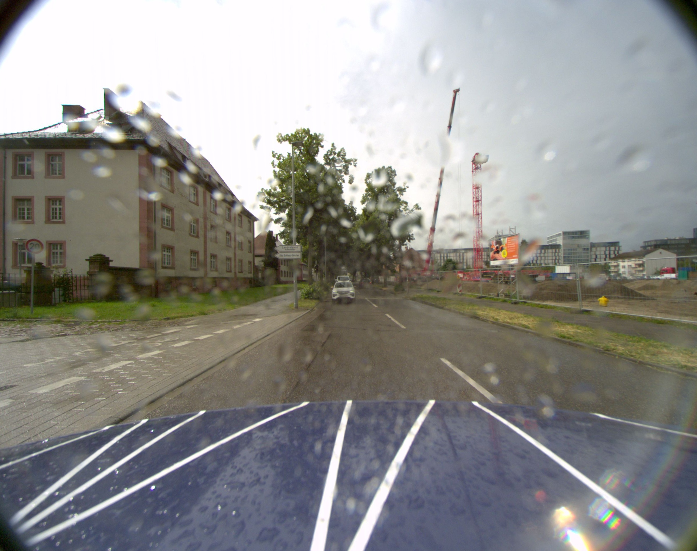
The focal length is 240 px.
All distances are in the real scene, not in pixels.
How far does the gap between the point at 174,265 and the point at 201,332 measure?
1724 centimetres

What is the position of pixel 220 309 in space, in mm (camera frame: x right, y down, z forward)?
(-6572, 1591, 12419)

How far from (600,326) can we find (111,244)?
2802 cm

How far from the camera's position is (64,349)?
20.0 ft

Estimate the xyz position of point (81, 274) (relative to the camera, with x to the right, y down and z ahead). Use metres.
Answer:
(-19.86, -0.29, 18.14)

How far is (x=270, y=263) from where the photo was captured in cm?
5426

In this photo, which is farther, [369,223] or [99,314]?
[369,223]

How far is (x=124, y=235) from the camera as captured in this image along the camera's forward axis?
1820 centimetres

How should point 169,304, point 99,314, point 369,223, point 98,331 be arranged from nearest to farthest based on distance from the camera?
point 98,331
point 99,314
point 169,304
point 369,223

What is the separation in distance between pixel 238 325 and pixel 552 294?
44187 mm

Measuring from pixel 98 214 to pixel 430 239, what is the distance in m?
73.7

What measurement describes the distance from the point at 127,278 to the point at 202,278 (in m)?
9.10

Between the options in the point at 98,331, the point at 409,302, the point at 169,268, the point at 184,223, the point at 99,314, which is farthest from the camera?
the point at 184,223

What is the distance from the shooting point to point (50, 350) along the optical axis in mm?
6039

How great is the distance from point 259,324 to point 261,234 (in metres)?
58.7

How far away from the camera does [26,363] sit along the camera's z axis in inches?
197

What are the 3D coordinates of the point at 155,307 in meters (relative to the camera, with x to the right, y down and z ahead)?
(-9.74, 1.49, 12.29)

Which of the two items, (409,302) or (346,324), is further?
(409,302)

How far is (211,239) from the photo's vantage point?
27645 millimetres

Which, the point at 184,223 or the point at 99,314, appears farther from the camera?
the point at 184,223

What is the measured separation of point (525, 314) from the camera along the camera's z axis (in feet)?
33.5

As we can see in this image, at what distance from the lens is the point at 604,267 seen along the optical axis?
8607 millimetres

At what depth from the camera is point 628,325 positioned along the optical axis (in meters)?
7.75
